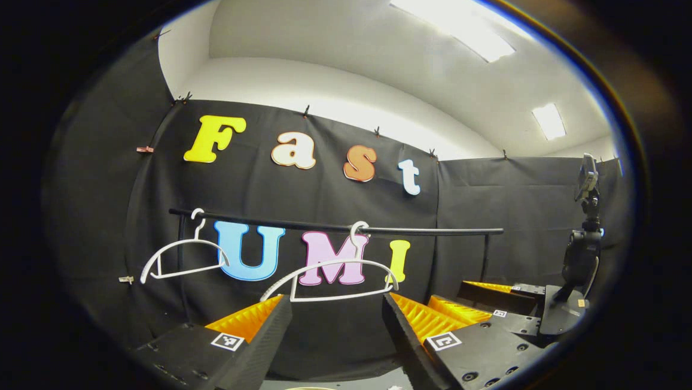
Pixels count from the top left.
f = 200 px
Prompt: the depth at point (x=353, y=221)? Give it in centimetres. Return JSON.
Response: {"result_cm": 98.3}

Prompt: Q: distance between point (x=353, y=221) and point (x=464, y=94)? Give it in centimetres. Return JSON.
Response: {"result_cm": 224.5}

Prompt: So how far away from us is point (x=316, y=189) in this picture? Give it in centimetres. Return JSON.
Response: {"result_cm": 96.2}

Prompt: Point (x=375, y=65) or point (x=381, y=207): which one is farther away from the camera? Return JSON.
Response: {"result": "point (x=375, y=65)"}

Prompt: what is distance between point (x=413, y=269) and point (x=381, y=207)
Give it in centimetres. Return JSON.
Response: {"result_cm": 45.7}

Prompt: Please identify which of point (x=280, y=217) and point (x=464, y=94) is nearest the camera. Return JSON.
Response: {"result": "point (x=280, y=217)"}

